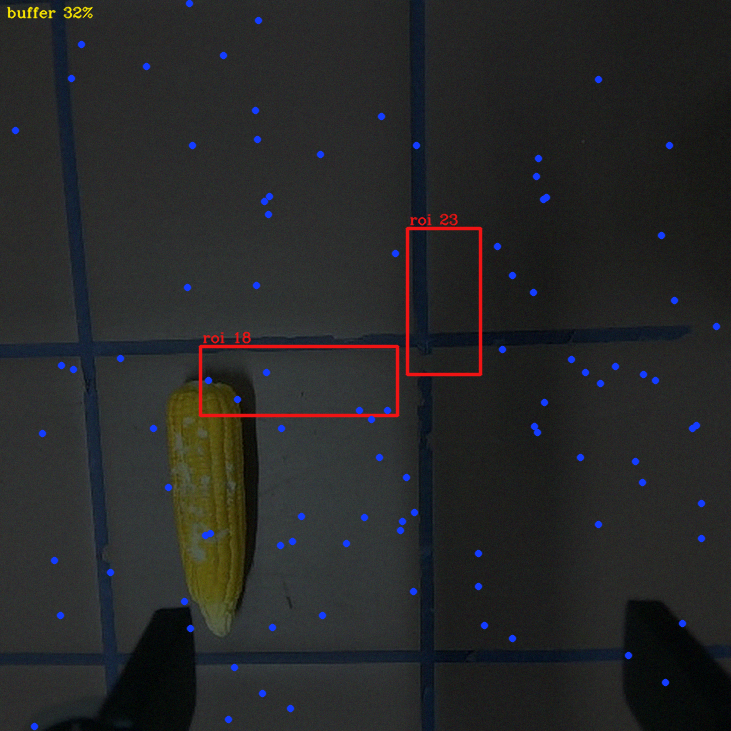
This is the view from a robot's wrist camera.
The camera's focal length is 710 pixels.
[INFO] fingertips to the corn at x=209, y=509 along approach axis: 29.8 cm
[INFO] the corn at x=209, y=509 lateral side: Left
